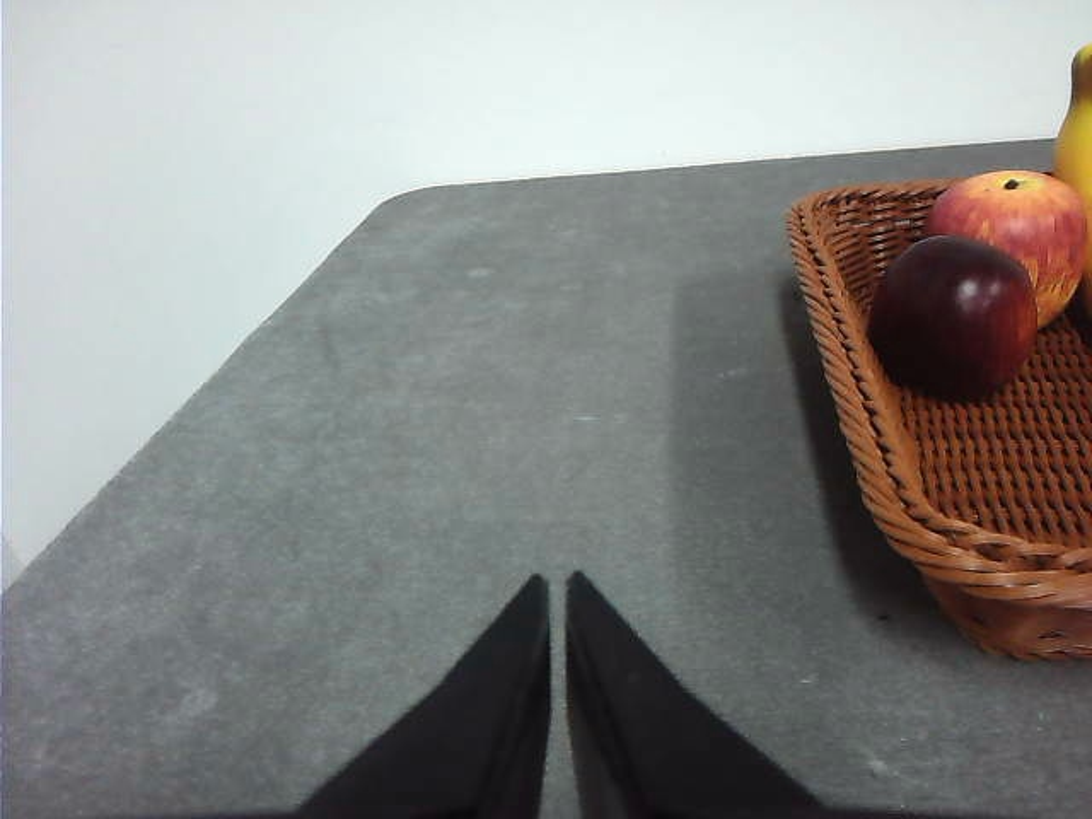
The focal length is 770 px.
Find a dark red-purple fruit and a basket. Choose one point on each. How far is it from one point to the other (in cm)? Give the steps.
Dark red-purple fruit: pixel (952, 306), depth ~ 30.9 cm
Basket: pixel (976, 487), depth ~ 28.8 cm
Gap in the image plane ~ 7.0 cm
Depth gap = 30.9 - 28.8 = 2.1 cm
Total distance = sqrt(gap in the image plane**2 + depth gap**2) = sqrt(7.0**2 + 2.1**2) = 7.3 cm
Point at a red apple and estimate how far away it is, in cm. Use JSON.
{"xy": [1021, 212], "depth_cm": 33.8}
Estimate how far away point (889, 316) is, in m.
0.331
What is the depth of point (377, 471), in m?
0.358
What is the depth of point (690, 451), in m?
0.344
